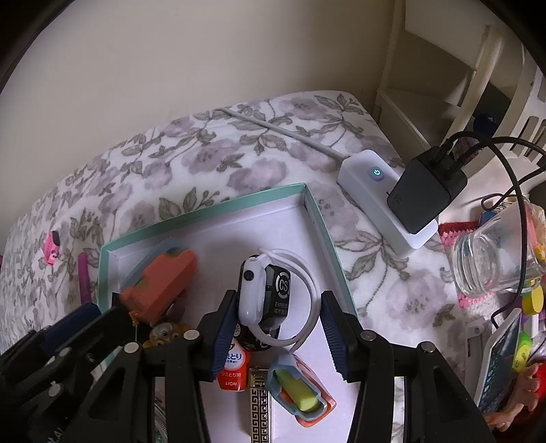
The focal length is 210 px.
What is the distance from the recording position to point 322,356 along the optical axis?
152 mm

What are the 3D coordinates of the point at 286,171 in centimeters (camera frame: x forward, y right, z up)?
(22.9, 1.0, 7.8)

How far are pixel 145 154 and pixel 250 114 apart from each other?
0.18 meters

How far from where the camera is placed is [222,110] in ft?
0.96

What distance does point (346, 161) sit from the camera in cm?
19.8

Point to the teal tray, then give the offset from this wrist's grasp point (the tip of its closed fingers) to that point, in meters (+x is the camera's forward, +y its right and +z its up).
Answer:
[320,218], offset (0.043, 0.035, 0.055)

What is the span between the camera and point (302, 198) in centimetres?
20.0

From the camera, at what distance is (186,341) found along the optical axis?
7.2 centimetres

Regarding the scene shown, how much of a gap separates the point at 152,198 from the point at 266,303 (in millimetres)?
211

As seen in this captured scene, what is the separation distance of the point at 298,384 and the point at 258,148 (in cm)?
25.0

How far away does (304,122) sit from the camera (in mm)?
266

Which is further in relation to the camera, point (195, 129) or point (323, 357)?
point (195, 129)

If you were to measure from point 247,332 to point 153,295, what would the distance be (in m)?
0.07

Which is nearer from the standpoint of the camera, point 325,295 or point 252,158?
point 325,295

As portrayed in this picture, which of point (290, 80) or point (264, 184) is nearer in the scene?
point (264, 184)

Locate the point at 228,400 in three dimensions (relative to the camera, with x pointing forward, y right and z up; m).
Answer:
(0.138, -0.041, -0.138)

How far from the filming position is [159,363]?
62 millimetres

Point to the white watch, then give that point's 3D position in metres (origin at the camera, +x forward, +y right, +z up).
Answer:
[254, 293], at (0.108, -0.012, -0.028)

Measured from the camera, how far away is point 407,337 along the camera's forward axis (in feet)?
0.50
